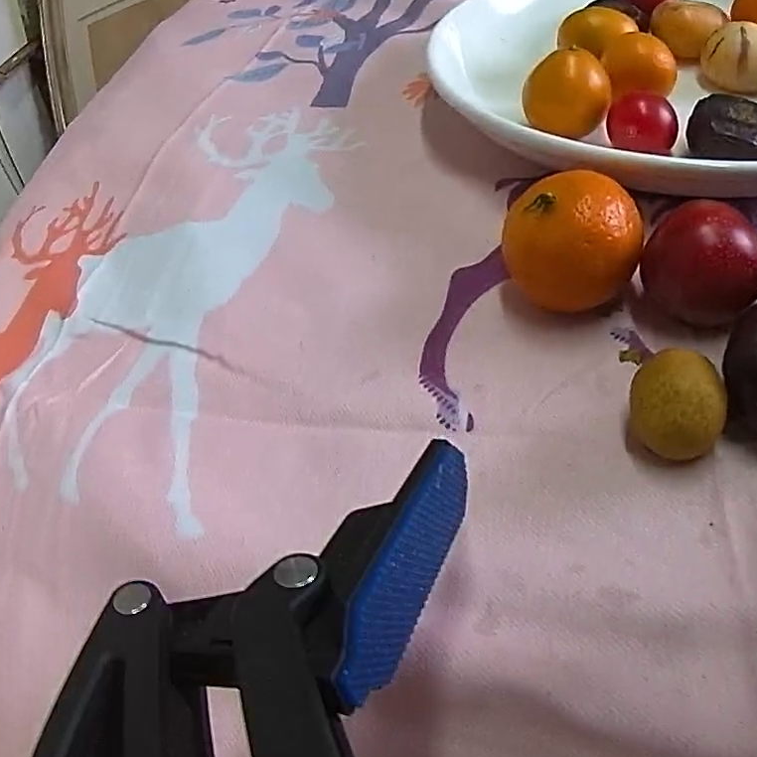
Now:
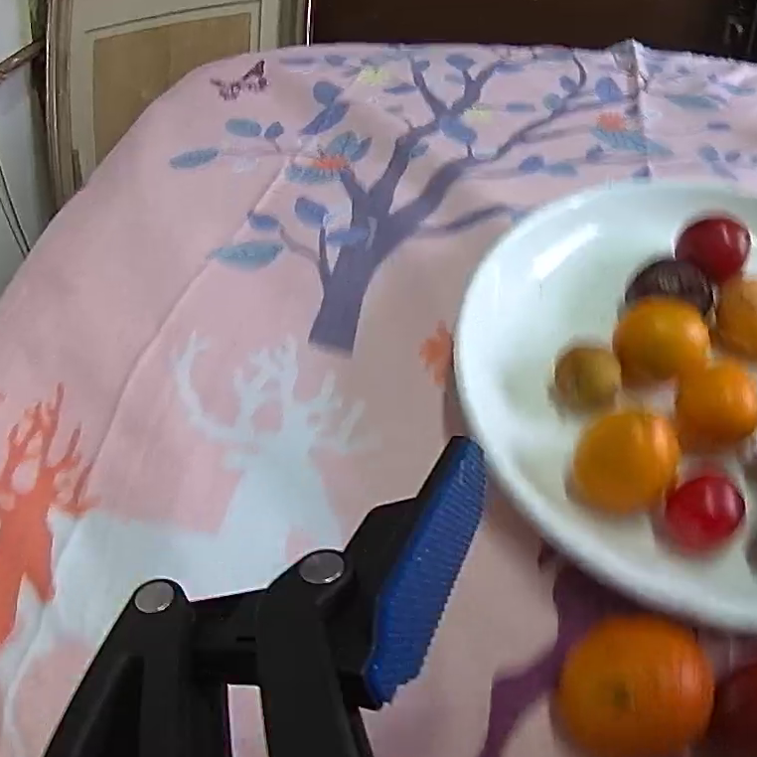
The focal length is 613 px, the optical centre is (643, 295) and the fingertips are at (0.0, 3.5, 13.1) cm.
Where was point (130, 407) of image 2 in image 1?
[156, 171]
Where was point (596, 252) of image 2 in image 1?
[549, 6]
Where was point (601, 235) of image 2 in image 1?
out of view
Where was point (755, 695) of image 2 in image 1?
[679, 217]
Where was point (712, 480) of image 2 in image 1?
[645, 97]
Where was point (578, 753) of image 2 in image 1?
[526, 326]
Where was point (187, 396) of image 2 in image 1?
[207, 148]
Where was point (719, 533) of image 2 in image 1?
[655, 136]
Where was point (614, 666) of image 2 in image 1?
[542, 188]
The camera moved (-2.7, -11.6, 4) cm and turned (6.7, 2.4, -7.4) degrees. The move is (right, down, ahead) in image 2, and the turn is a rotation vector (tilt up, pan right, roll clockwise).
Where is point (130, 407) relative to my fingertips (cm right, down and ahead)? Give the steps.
Same point in image 1: (156, 171)
Lens distortion: too large to triangulate
Depth by eye ~ 19.2 cm
Right of the camera ~ -22.2 cm
Down from the camera ~ 4.8 cm
From the fingertips = (right, down, depth) - fingertips = (-22.2, 4.8, 19.2) - (0.0, 3.5, 13.1) = (-22.2, 1.3, 6.1) cm
Between the fingers? no
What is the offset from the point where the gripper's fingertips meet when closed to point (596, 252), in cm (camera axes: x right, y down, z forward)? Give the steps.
Same point in image 1: (549, 6)
Lens distortion: too large to triangulate
Depth by eye ~ 31.7 cm
Right of the camera = (x - centre x) * depth / focal length = (596 - 643) * 31.7 / 613 = -2.4 cm
Down from the camera = (y - centre y) * depth / focal length = (252 - 295) * 31.7 / 613 = -2.2 cm
From the fingertips = (right, down, depth) - fingertips = (-2.4, -2.2, 31.7) - (0.0, 3.5, 13.1) = (-2.4, -5.7, 18.6) cm
Between the fingers? no
